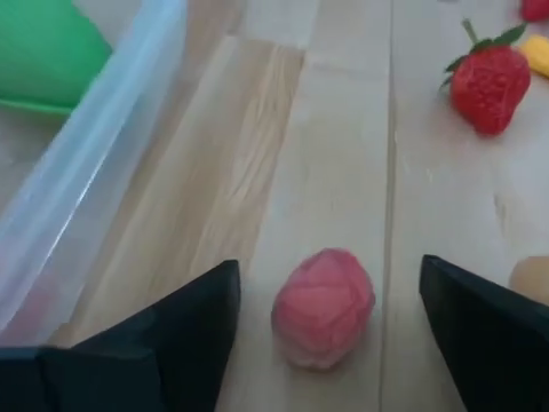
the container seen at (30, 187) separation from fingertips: 7.6 cm.
